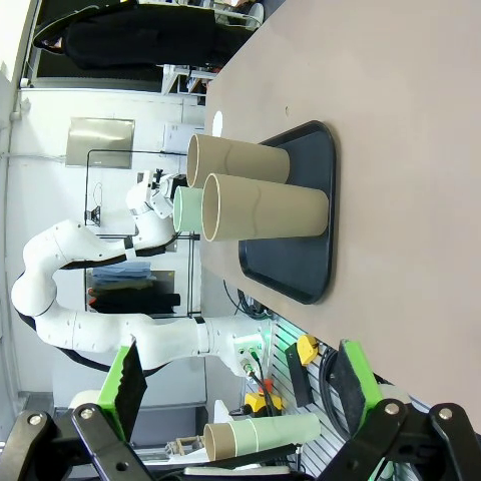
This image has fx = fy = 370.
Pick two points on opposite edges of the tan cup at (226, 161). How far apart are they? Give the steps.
True size: about 17.0 cm
Edge pixels: (187, 160), (288, 165)
Size in the image = sqrt((288 - 187)^2 + (165 - 160)^2) = 101 px
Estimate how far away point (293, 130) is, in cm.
54.0
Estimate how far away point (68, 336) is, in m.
0.924
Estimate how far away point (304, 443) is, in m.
0.728
